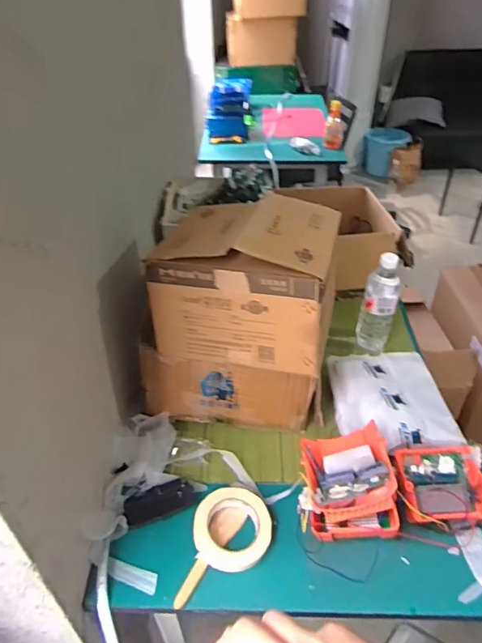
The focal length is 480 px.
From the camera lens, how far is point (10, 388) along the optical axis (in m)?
0.472

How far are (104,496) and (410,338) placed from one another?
2.408 ft

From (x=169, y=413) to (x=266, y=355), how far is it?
0.255m

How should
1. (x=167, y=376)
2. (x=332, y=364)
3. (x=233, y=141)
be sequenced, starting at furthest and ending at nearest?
(x=233, y=141)
(x=332, y=364)
(x=167, y=376)

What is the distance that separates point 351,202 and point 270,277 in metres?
0.796

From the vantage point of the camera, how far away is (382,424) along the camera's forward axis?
0.807 meters

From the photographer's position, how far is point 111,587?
2.269ft

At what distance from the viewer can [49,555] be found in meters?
0.578

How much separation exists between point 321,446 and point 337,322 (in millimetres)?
448

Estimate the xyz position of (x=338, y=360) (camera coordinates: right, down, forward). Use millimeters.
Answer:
(195, 79, 961)

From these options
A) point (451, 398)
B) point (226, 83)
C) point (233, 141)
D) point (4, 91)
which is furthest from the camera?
point (226, 83)

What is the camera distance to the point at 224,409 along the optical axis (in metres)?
0.838

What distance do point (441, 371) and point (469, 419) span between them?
1.007ft

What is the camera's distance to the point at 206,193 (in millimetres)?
1333

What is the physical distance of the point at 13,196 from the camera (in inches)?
19.47

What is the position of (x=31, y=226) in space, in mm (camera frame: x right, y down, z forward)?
(-230, -105, 528)

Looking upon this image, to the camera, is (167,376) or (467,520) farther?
(167,376)

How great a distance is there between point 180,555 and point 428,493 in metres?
0.386

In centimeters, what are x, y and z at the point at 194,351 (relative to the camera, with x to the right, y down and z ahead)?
(-7.5, 4.7, 76.9)

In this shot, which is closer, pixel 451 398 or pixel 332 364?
pixel 332 364

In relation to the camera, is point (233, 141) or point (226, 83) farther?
point (226, 83)

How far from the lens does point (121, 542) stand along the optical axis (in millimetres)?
742

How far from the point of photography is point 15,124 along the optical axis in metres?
0.500
